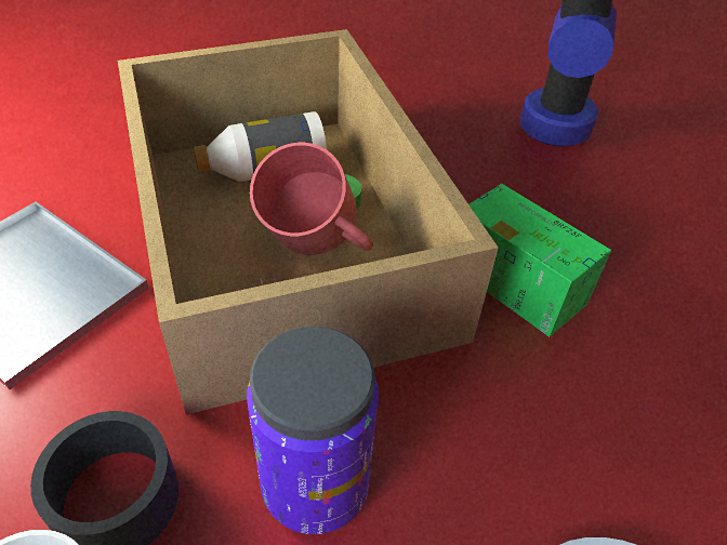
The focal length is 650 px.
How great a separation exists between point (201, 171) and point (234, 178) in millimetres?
37

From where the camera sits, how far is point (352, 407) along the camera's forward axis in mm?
373

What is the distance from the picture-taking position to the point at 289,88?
765 millimetres

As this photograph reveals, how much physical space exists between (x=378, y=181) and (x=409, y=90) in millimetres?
235

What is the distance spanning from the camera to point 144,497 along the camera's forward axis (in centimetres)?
42.9

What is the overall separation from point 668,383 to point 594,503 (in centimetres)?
14.2

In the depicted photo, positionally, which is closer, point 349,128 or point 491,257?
point 491,257

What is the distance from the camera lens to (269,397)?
14.76 inches

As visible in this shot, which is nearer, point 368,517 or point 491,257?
point 368,517

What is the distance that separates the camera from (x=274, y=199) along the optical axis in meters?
0.668

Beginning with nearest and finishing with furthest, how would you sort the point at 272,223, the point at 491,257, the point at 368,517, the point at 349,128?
the point at 368,517 < the point at 491,257 < the point at 272,223 < the point at 349,128

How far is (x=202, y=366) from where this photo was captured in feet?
1.610

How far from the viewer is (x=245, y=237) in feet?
2.208

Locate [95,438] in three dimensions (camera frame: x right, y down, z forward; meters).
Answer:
(-0.202, 0.125, 0.478)

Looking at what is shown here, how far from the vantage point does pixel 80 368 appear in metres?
0.555

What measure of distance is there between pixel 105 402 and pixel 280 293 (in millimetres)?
194

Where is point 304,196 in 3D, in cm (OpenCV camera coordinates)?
(-6.1, -7.9, 66.8)

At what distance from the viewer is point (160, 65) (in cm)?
69.2

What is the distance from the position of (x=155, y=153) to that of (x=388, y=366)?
1.320 feet

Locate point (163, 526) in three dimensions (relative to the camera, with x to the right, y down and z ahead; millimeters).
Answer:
(-144, 183, 460)

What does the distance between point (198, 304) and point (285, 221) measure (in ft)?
0.742

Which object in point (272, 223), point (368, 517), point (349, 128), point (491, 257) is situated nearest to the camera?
point (368, 517)

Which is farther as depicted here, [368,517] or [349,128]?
[349,128]
